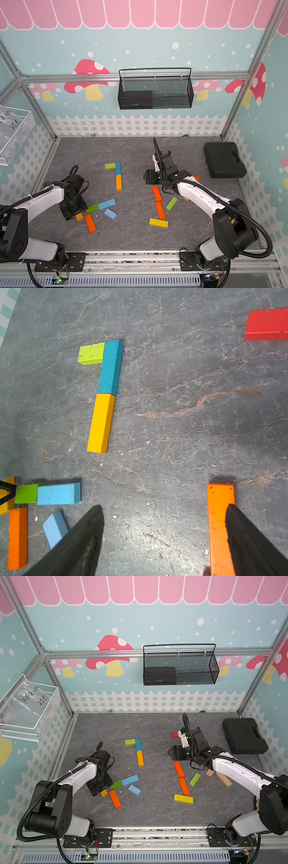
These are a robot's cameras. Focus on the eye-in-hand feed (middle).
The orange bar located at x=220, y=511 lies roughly one hundred eighteen millimetres from the fingertips.
